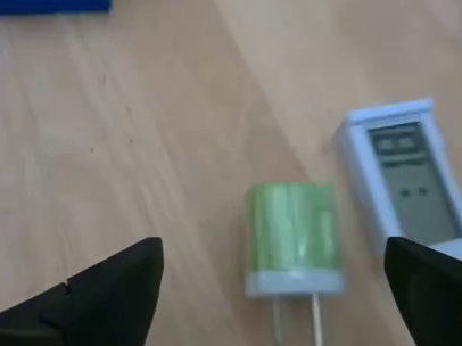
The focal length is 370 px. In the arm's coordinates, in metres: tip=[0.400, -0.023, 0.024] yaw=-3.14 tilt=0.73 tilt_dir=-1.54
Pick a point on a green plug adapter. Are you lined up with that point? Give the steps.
Green plug adapter: at (293, 240)
Going straight down, the gripper lands at: (272, 251)
Offset right in the image ≈ 0.006 m
Offset up in the image ≈ 0.003 m
Image right, in the arm's axes = (cos(yaw), sin(yaw)) = (cos(-3.14), sin(-3.14)) = (-1.000, -0.002)
Image up, in the arm's axes = (-sin(yaw), cos(yaw)) = (0.002, -1.000)
Move = offset right · image right + offset up · image up = 0.006 · (-1.000, -0.002) + 0.003 · (0.002, -1.000) = (-0.006, -0.003) m
New position = tip + move = (0.400, -0.023) + (-0.006, -0.003) = (0.394, -0.026) m
Length of the move = √((-0.006)² + (-0.003)²) = 0.007 m
Lined up (within 0.02 m)? 0.007 < 0.02, so yes
